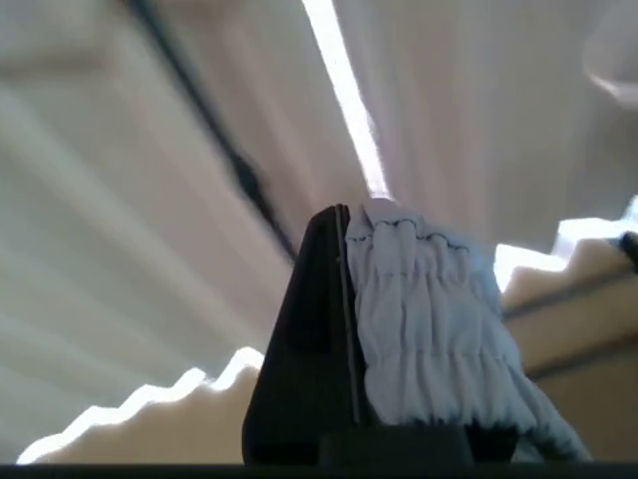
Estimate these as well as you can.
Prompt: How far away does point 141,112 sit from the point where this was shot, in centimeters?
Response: ~61.1 cm

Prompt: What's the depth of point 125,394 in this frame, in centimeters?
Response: ~128.3 cm

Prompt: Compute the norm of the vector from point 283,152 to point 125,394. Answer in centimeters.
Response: ~95.2 cm

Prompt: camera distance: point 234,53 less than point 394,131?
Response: yep

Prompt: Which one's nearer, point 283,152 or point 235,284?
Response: point 283,152

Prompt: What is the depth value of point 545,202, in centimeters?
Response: ~97.5 cm

